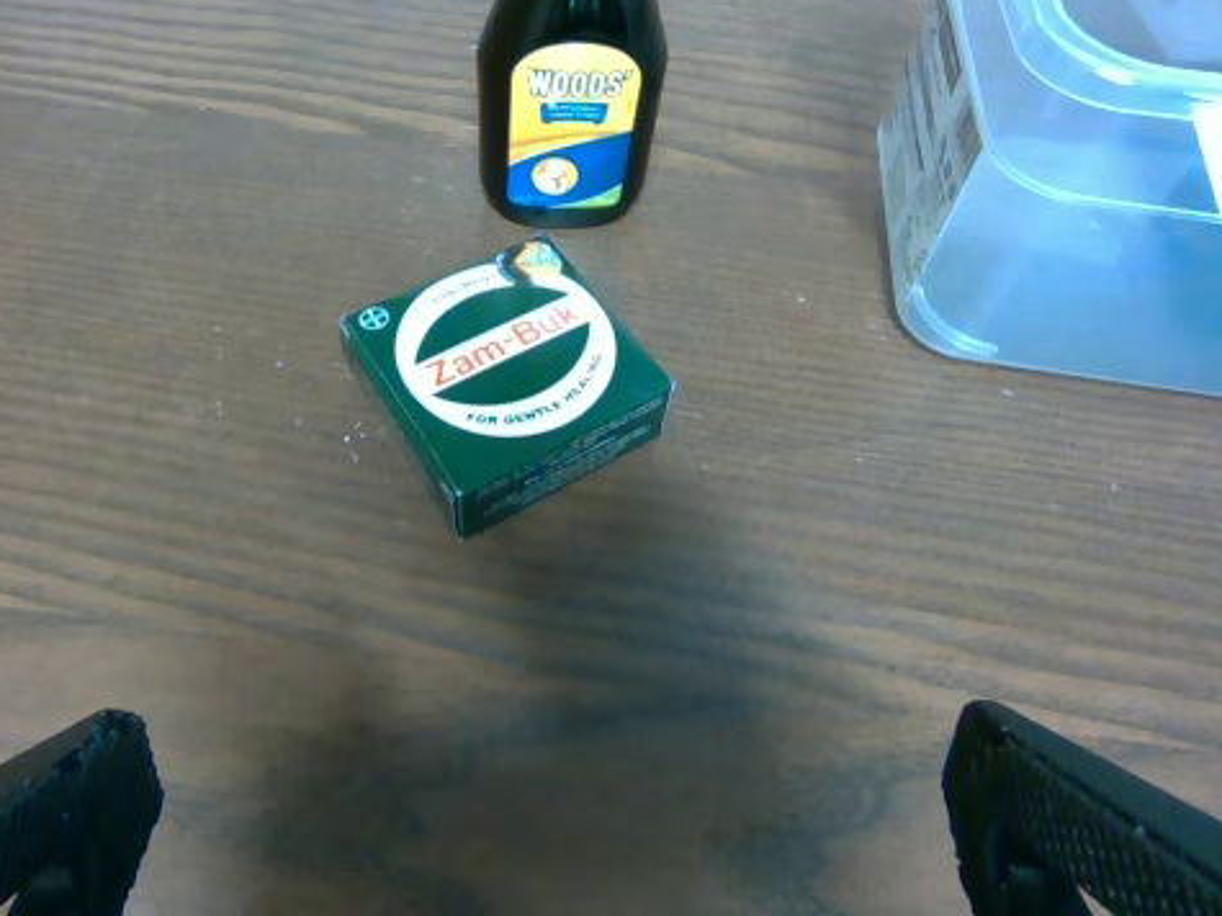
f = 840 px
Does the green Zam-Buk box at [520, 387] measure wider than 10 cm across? no
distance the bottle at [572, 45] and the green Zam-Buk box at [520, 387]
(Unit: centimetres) 9.2 cm
